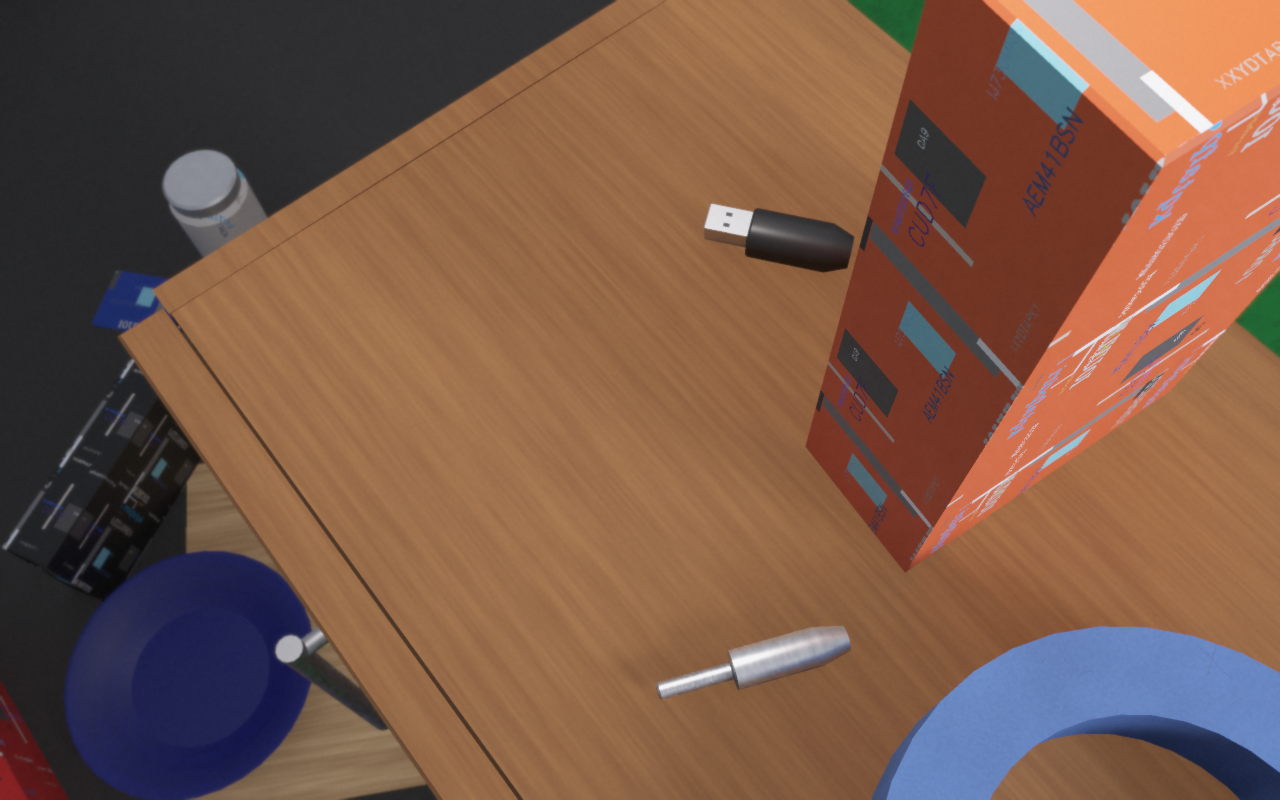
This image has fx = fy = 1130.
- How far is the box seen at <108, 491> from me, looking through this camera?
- 785 mm.
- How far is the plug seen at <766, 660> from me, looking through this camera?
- 255 mm.
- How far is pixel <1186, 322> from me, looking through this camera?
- 222 mm.
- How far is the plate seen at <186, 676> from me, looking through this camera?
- 806 mm.
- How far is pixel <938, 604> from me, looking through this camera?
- 269 mm.
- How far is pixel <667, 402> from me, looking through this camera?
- 293 mm.
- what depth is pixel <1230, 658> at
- 238 mm.
